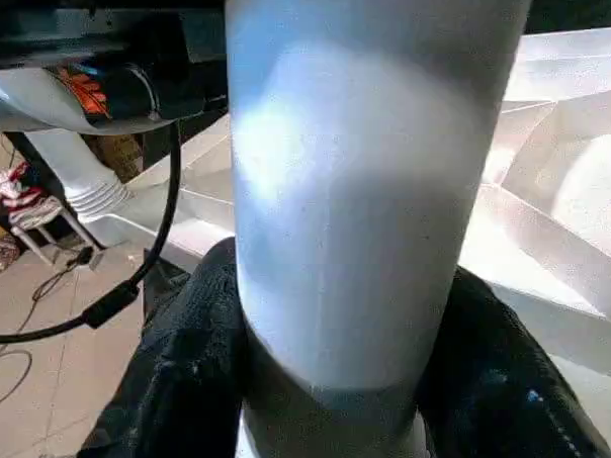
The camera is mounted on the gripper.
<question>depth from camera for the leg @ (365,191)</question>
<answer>~52mm</answer>
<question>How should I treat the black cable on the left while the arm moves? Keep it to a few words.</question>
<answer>Keep it slack and avoid snagging it</answer>
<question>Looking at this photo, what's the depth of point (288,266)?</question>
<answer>~60mm</answer>
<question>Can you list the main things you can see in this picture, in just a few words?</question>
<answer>White cylinder, black gripper fingers, black cable, white divided structure, small stool, tiled floor</answer>
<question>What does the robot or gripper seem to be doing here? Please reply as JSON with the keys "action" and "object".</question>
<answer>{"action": "gripping or holding", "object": "smooth white cylinder"}</answer>
